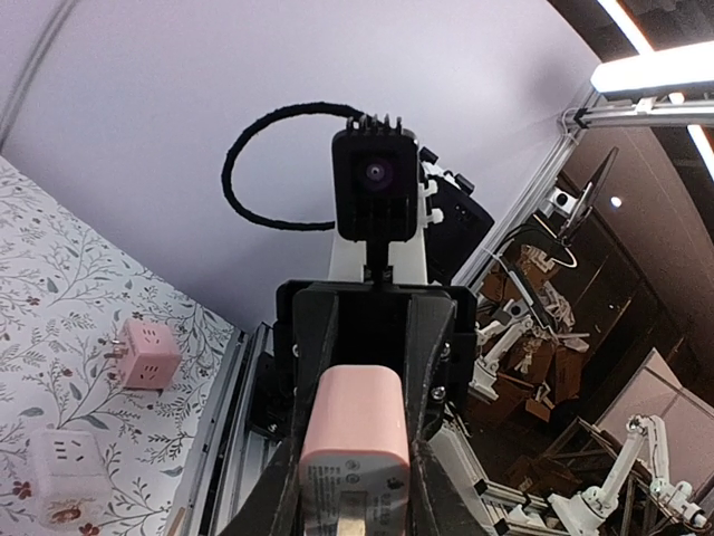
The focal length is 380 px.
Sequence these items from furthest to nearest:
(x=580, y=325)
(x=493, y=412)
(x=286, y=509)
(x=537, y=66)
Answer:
(x=580, y=325)
(x=493, y=412)
(x=537, y=66)
(x=286, y=509)

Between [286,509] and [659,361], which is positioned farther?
[659,361]

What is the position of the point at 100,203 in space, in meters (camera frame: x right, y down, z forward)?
(-0.502, -0.115, 0.634)

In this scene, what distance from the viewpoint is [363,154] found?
0.488 ft

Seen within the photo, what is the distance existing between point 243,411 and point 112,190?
0.496 meters

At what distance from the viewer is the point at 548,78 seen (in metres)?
0.674

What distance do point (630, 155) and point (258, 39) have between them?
3345 mm

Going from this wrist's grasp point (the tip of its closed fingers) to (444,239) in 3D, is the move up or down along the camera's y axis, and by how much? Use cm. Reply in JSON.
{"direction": "up", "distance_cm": 6.7}

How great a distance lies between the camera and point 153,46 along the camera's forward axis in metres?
0.573

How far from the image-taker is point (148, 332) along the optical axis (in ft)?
1.273

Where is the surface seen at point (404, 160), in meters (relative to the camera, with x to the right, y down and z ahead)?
(0.020, -0.041, 0.148)

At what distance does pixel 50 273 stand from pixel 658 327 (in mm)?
5774

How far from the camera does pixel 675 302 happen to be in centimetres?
365.9

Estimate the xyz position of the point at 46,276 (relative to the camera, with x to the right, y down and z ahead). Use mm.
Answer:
(-417, 20, 399)

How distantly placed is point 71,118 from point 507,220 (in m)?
0.917

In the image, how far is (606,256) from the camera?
11.995 feet

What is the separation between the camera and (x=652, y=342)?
386.3 cm

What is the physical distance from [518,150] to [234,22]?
60.7 centimetres

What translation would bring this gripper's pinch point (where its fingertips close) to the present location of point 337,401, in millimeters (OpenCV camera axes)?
(-5, -15, 4)

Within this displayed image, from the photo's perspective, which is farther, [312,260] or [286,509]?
[312,260]

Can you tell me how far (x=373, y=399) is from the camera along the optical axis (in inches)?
3.84

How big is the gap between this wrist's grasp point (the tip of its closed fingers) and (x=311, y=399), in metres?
0.028

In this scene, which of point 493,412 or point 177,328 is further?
point 493,412

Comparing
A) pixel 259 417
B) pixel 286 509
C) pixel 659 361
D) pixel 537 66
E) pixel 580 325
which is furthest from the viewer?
pixel 580 325

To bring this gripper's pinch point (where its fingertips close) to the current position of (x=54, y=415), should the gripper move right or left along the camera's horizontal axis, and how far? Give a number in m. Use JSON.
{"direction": "left", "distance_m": 0.282}

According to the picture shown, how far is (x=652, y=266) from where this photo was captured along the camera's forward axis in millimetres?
3534

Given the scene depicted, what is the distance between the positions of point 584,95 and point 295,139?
2.101 feet
